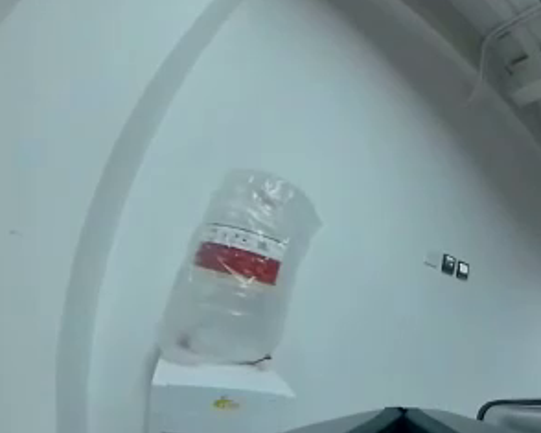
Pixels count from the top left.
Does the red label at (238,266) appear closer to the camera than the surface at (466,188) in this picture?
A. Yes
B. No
A. Yes

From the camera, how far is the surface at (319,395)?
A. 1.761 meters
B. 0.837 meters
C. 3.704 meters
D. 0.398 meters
B. 0.837 meters

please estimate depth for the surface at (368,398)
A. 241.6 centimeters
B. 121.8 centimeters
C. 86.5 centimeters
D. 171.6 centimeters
C. 86.5 centimeters

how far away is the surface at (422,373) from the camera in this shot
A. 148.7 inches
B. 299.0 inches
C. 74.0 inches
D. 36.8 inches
D. 36.8 inches

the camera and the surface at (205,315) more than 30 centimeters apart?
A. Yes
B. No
A. Yes

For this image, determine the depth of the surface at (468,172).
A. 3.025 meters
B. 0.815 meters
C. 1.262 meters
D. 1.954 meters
C. 1.262 meters

